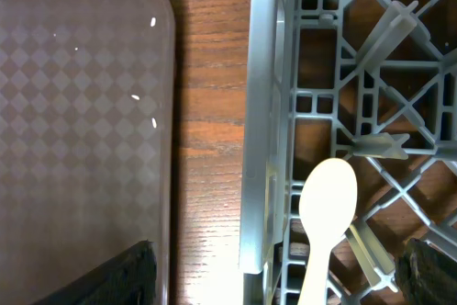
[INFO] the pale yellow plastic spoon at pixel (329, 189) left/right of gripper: right
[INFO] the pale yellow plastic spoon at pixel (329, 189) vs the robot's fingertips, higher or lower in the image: higher
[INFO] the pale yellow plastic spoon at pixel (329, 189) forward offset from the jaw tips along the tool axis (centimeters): 8
